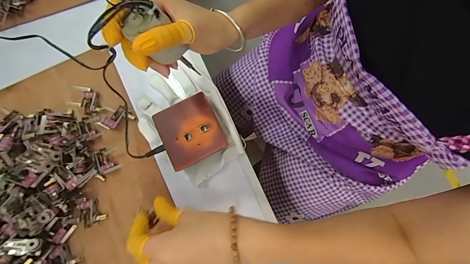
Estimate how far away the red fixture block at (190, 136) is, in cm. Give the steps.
Edge pixels: (175, 103), (203, 159)
Physical size ≈ 8.7 cm
Size in the image = √((203 - 175)² + (159 - 103)²) = 63 px
Focal length ≈ 250 px
Depth = focal length × physical size / size in the image = 250 × 8.7 / 63 = 34.5 cm
